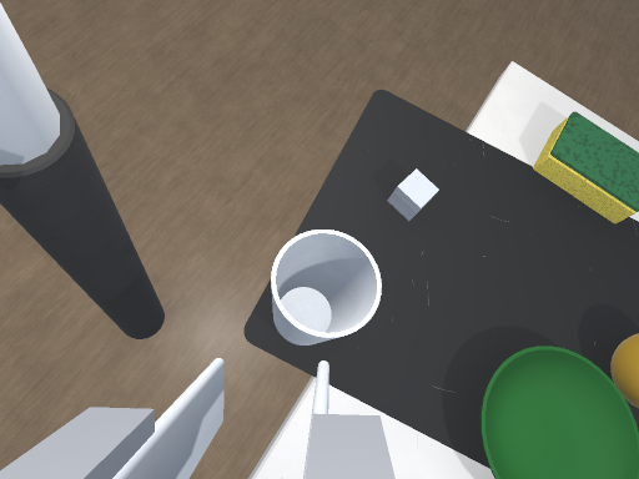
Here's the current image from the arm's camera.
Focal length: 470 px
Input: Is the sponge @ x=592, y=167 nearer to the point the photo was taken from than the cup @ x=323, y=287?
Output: no
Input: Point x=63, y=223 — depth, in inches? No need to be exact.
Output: About 17 in from the camera.
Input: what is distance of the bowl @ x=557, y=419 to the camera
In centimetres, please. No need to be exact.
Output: Estimated at 38 cm.
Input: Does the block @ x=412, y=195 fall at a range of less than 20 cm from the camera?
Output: no
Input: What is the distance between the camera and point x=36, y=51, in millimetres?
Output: The depth is 1178 mm.
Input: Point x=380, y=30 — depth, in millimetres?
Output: Depth: 1434 mm.
